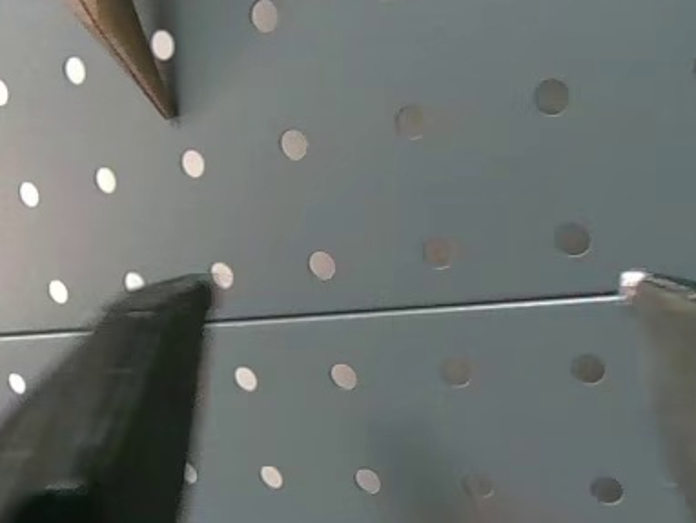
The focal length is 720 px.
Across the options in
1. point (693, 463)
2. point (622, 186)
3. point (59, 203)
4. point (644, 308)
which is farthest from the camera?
point (59, 203)

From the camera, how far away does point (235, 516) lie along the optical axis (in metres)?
0.188

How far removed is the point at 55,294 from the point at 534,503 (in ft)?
0.409

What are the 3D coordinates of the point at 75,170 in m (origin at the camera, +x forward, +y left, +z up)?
(0.167, 0.063, 0.021)

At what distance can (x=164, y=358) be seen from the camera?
81mm

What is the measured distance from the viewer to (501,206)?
13.7cm

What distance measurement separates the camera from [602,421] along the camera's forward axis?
5.57 inches

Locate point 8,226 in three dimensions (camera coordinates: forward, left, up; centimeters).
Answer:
(18.1, 8.5, 0.9)

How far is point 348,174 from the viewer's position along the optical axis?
146 millimetres

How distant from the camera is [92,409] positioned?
0.069m

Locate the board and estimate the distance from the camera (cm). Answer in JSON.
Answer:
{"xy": [512, 71], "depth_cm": 12.6}

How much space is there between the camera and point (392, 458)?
165 millimetres

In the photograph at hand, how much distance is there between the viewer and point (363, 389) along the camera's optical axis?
0.163m

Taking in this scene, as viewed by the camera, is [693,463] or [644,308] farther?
[644,308]

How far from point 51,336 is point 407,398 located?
0.093 metres

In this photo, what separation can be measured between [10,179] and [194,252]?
0.051m

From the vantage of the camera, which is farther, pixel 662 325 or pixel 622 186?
pixel 622 186

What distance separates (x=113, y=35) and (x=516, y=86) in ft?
0.254
